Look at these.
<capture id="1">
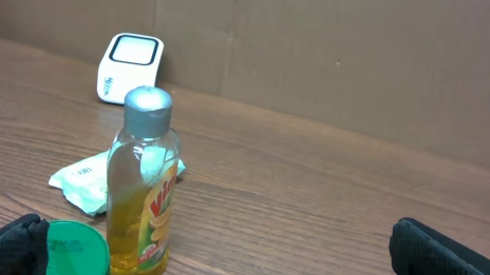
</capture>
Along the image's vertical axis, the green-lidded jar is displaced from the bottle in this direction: down.
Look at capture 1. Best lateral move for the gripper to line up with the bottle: left.
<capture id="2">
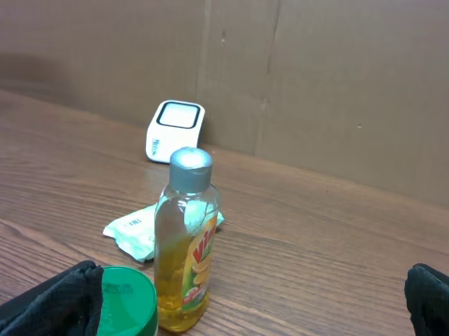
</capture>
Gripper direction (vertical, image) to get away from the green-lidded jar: up.
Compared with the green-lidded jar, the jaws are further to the right in the image.
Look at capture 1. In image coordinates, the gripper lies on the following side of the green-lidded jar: right.
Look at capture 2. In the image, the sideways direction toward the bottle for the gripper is left.
